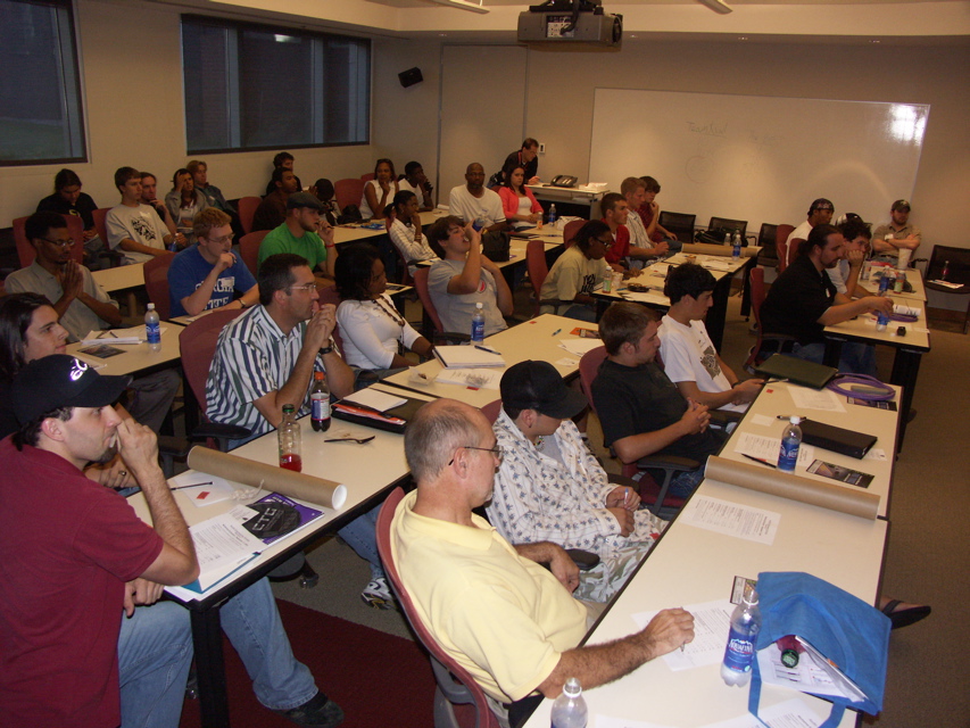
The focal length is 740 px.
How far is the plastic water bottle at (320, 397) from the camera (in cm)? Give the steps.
Edge pixels: (319, 371), (321, 431)
Physical span ≈ 24.9 cm
Span in the image = √((321 - 319)² + (431 - 371)²) = 60 px
Depth = focal length × physical span / span in the image = 740 × 24.9 / 60 = 307.1 cm
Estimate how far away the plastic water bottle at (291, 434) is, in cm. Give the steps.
Edge pixels: (288, 404), (291, 470)
Physical span ≈ 25.4 cm
Span in the image = √((291 - 288)² + (470 - 404)²) = 66 px
Depth = focal length × physical span / span in the image = 740 × 25.4 / 66 = 284.8 cm
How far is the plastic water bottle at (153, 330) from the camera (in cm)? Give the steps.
Edge pixels: (151, 302), (154, 351)
Physical span ≈ 26.2 cm
Span in the image = √((154 - 151)² + (351 - 302)²) = 49 px
Depth = focal length × physical span / span in the image = 740 × 26.2 / 49 = 395.7 cm
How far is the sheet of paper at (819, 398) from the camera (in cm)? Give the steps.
Edge pixels: (787, 387), (845, 411)
Physical span ≈ 31.8 cm
Span in the image = √((845 - 787)² + (411 - 387)²) = 63 px
Depth = focal length × physical span / span in the image = 740 × 31.8 / 63 = 373.5 cm
